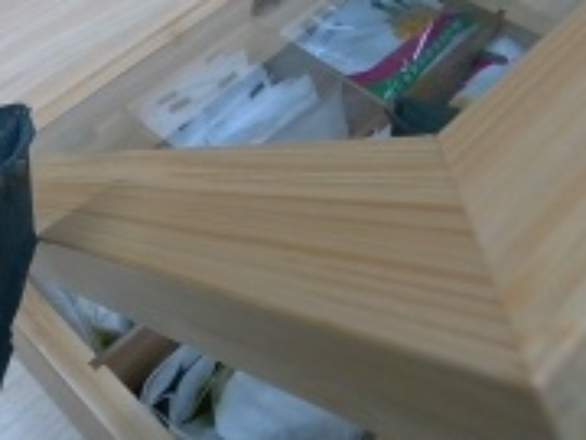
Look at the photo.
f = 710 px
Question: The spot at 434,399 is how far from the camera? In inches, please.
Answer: About 2.8 inches from the camera.

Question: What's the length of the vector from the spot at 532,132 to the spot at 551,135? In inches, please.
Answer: Estimated: 0.1 inches.

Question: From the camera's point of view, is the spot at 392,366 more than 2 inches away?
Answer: yes

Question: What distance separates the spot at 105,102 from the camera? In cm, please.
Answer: I'd estimate 25.4 centimetres.

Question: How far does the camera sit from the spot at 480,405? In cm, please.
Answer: Estimated at 6.7 centimetres.

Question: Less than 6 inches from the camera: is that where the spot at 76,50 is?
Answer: no

